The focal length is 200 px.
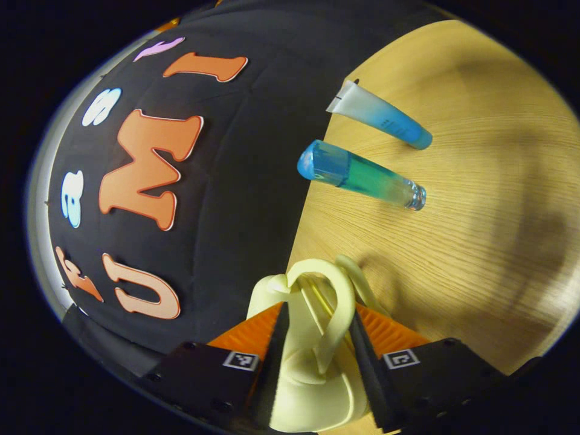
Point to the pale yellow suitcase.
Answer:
[306,386]

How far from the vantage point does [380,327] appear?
8.6 centimetres

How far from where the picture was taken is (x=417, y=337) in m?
0.067

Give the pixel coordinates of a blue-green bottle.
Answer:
(361, 181)

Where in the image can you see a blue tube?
(379, 115)

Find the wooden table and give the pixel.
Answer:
(473,241)

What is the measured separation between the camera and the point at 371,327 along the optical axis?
0.287ft

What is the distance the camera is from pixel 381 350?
0.065 meters

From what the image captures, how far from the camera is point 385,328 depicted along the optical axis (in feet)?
0.271

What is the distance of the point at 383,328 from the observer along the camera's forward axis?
0.084 meters

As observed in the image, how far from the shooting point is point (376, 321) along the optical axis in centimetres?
9.4

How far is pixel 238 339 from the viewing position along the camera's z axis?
0.271 ft
